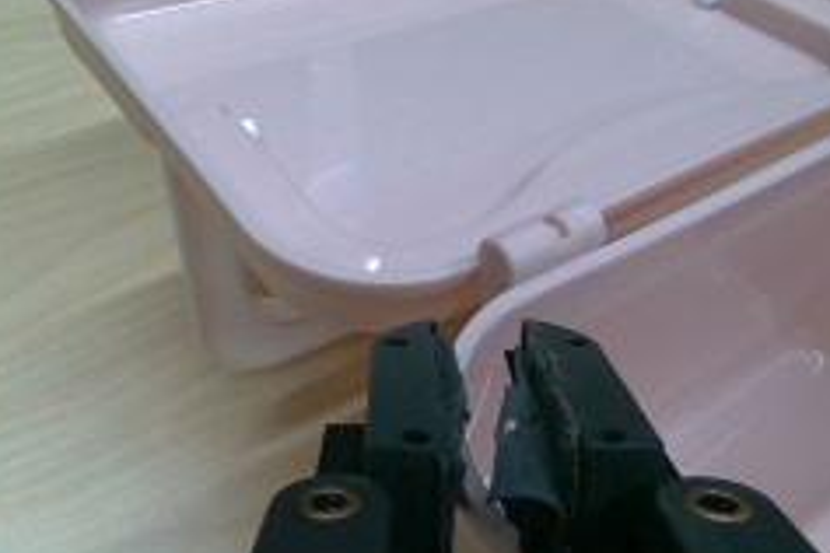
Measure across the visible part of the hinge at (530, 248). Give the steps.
Physical size ≈ 2.4 cm
Edge pixels: (481, 272), (602, 215)
Size in pixels = √((602 − 481)² + (272 − 215)²) = 134 px
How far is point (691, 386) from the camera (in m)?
0.23
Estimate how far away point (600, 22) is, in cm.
23.8
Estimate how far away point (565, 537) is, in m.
0.08
